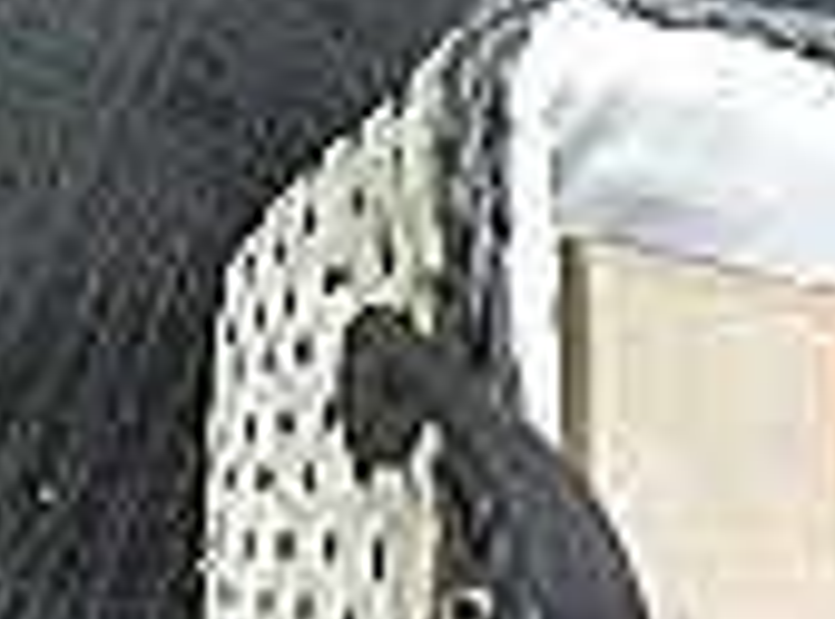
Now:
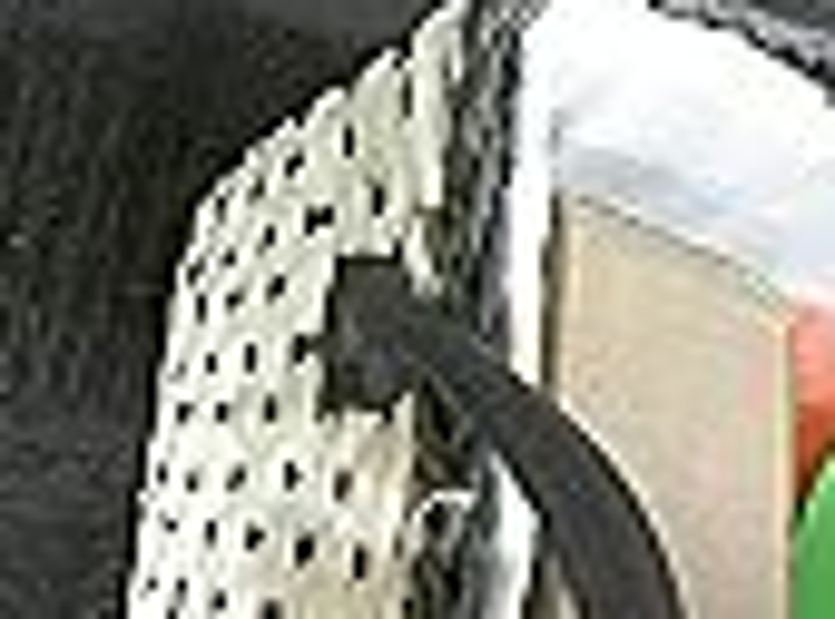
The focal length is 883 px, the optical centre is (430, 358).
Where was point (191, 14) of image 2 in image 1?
hidden
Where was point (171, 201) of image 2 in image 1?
hidden
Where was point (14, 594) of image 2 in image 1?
out of view
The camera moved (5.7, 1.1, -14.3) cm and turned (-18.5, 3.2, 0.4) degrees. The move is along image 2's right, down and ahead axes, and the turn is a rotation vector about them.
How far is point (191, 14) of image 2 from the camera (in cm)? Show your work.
In image 1: hidden, so can't triangulate
Estimated depth: about 43.1 cm
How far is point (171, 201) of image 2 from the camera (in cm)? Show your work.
In image 1: hidden, so can't triangulate
Estimated depth: about 43.5 cm
